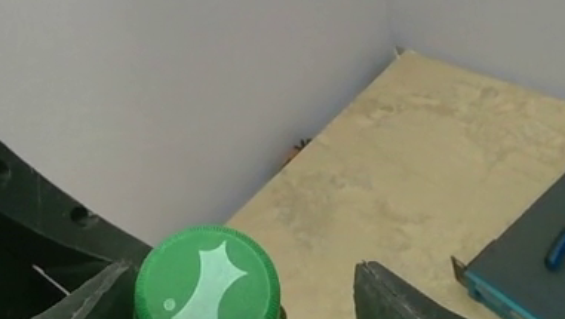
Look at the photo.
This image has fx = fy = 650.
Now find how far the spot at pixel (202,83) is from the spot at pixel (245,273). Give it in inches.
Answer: Roughly 24.5 in
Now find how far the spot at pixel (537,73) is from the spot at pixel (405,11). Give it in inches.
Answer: Roughly 7.7 in
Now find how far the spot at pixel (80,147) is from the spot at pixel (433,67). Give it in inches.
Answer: Roughly 19.0 in
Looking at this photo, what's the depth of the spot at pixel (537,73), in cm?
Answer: Roughly 78.4 cm
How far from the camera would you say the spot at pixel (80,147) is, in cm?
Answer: Roughly 67.0 cm
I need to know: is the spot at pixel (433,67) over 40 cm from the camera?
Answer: Yes
